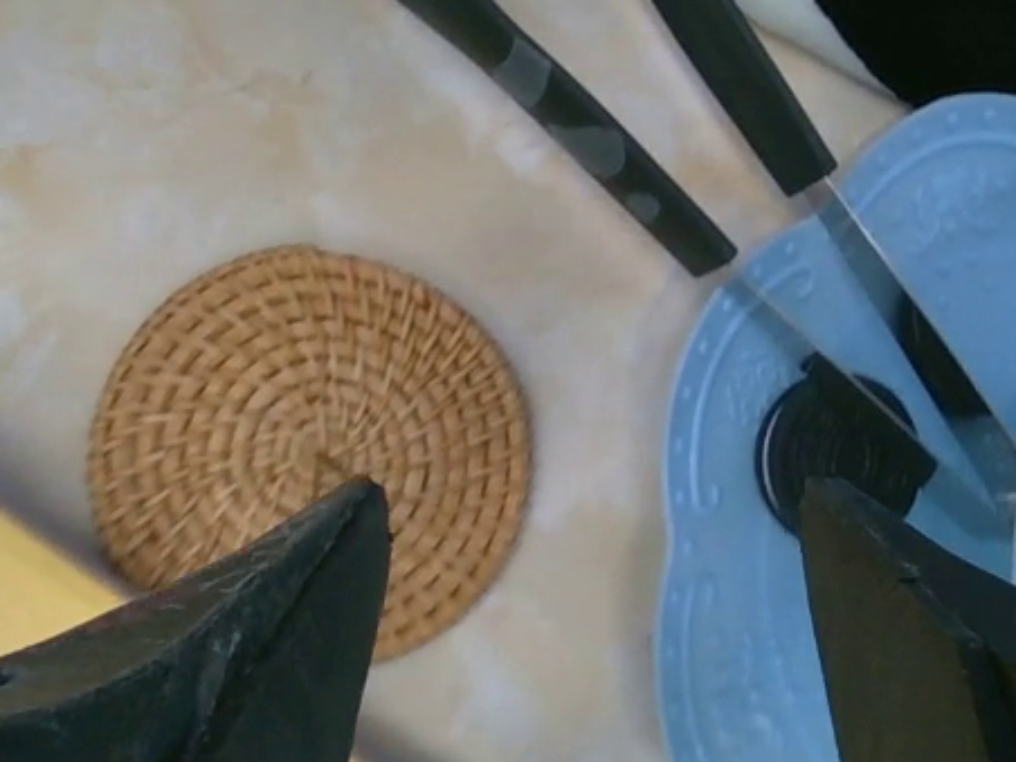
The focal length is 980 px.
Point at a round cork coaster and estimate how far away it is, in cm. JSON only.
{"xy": [311, 376], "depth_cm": 22.7}
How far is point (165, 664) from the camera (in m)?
0.078
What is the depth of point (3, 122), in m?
0.215
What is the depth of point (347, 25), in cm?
23.9
